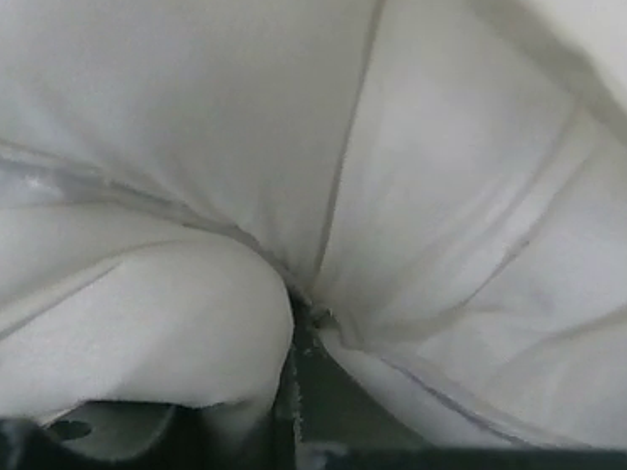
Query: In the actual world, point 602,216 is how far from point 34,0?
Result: 10.2 cm
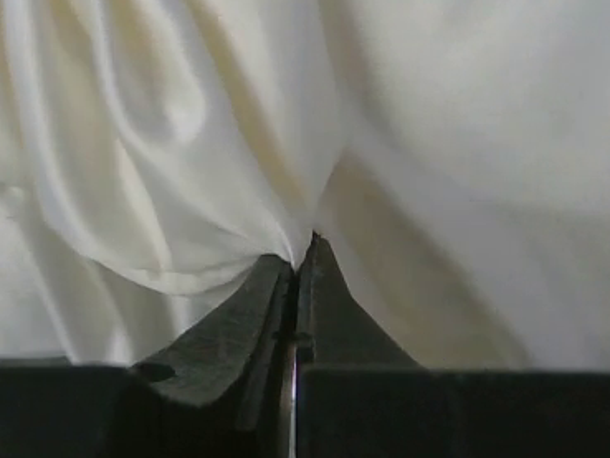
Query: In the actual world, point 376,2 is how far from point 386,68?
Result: 1.8 cm
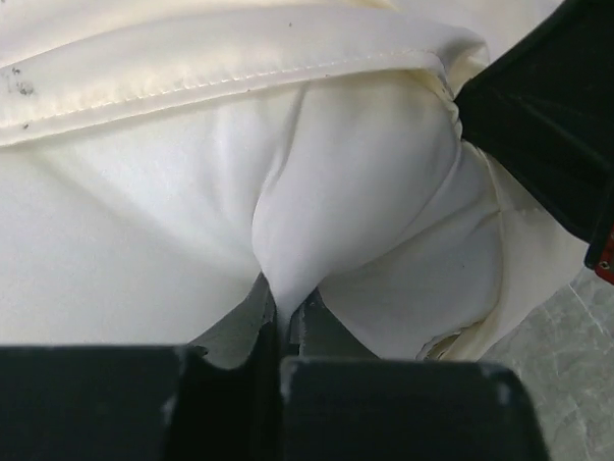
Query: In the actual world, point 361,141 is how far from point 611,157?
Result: 6.9 cm
